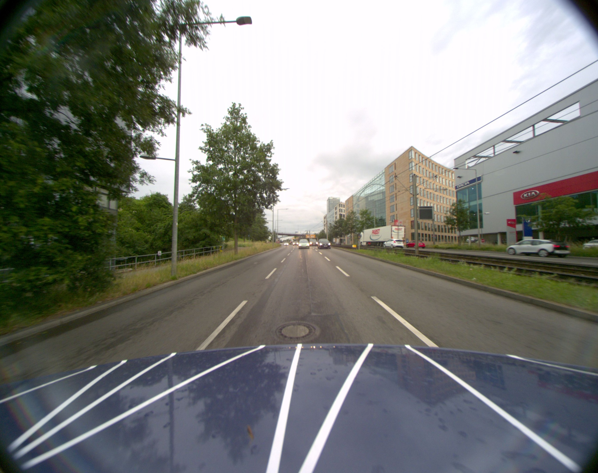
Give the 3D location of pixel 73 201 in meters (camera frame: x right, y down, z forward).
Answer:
(-4.91, -0.80, 4.55)

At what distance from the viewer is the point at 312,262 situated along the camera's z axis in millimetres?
14552

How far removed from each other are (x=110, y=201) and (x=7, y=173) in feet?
12.2

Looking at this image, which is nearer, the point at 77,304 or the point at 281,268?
the point at 77,304

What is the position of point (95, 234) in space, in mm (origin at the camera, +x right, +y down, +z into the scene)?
(-4748, -89, 4873)

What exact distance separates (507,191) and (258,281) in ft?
148

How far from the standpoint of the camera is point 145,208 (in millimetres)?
41048

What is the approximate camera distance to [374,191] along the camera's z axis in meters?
24.1

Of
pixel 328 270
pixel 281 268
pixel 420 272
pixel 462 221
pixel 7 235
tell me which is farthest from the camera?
pixel 462 221

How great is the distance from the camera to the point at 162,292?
7.00 m

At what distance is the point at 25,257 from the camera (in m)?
3.92

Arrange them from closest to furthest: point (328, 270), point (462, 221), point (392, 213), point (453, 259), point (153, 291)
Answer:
point (153, 291), point (328, 270), point (453, 259), point (462, 221), point (392, 213)

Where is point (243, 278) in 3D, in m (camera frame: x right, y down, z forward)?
(-2.51, 1.75, 9.21)

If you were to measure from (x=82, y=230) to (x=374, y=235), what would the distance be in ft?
151

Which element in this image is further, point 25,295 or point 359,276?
point 359,276

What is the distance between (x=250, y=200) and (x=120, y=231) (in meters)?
12.4

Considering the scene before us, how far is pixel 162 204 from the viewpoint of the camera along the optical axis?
47274mm

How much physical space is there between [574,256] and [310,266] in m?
22.4

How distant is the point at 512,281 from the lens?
647cm

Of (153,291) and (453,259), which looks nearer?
(153,291)

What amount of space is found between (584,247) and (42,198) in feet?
106

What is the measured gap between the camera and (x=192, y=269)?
9464 mm

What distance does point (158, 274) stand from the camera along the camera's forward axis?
8.45 meters
